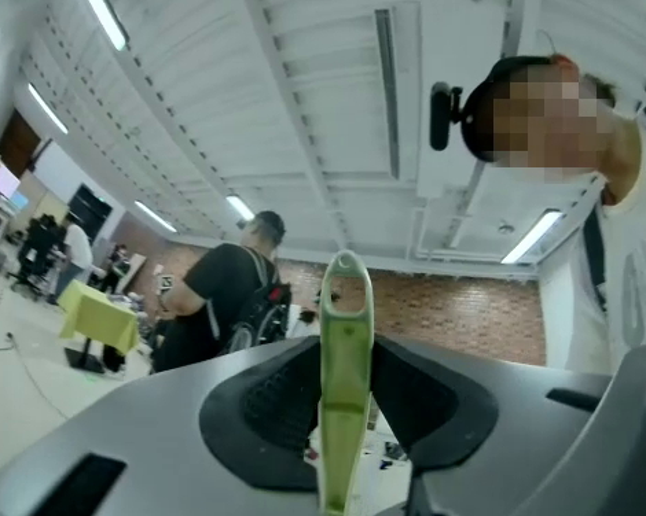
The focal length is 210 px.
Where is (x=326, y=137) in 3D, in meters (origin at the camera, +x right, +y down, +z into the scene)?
(0.021, -1.220, 1.891)

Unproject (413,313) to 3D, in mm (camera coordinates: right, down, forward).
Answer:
(1355, 875, 2977)

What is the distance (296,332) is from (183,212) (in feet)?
12.148

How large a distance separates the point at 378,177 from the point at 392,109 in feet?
3.163

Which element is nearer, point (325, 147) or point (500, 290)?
point (325, 147)

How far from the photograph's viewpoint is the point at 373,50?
1.032 m

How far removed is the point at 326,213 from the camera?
2771 millimetres

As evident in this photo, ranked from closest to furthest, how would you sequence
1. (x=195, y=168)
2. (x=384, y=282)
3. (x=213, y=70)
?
1. (x=213, y=70)
2. (x=195, y=168)
3. (x=384, y=282)

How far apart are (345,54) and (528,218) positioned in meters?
2.828

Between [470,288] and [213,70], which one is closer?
[213,70]

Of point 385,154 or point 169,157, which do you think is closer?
point 385,154

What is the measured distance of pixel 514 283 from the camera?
8.569 feet

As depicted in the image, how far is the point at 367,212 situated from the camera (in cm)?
283.1

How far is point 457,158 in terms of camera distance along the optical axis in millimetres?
1332

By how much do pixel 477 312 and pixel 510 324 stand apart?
577 millimetres

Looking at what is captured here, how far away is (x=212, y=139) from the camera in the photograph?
2.216 metres

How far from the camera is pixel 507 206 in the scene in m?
1.880

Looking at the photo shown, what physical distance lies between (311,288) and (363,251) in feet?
3.761

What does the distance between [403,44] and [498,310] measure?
3.543 m

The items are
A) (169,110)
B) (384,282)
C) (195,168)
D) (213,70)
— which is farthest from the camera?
(384,282)

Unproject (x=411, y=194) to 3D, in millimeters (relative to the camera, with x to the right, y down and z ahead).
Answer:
(1071, -763, 2285)

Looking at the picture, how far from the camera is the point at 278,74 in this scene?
1279 mm

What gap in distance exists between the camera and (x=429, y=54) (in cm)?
82.0
